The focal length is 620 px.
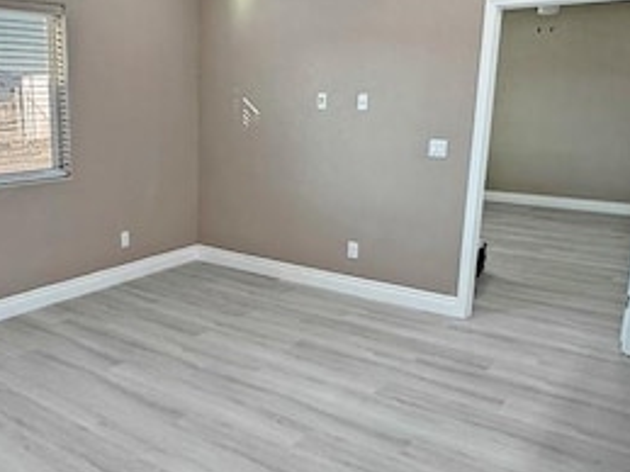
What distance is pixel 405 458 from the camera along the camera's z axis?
8.86 feet

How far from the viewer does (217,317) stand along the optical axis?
417cm

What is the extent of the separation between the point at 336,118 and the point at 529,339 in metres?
2.00

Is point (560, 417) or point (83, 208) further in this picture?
point (83, 208)

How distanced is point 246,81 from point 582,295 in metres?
3.06

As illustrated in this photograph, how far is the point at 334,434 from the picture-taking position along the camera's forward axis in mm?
2833

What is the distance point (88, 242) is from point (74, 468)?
7.79ft

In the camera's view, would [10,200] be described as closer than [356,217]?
Yes

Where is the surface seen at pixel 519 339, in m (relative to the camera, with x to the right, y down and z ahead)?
(1.21, 0.64, 4.16)

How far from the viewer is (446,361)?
147 inches

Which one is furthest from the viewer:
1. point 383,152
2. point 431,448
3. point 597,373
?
point 383,152

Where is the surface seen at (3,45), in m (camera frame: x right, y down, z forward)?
(-1.99, -1.22, 3.61)

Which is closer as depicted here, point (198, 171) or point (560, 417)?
point (560, 417)

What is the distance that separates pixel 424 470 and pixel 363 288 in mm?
2254

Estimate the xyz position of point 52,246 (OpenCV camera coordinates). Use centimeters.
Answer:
(-191, 8, 414)

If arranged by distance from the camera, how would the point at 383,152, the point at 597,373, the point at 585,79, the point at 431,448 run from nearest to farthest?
the point at 431,448, the point at 597,373, the point at 383,152, the point at 585,79

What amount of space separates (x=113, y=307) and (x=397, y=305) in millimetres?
2060

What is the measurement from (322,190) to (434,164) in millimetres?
879

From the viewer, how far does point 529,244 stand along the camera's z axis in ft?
21.9

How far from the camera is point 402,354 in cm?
380

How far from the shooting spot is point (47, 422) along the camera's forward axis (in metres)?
2.67

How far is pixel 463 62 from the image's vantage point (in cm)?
421

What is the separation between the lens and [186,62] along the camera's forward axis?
507 centimetres
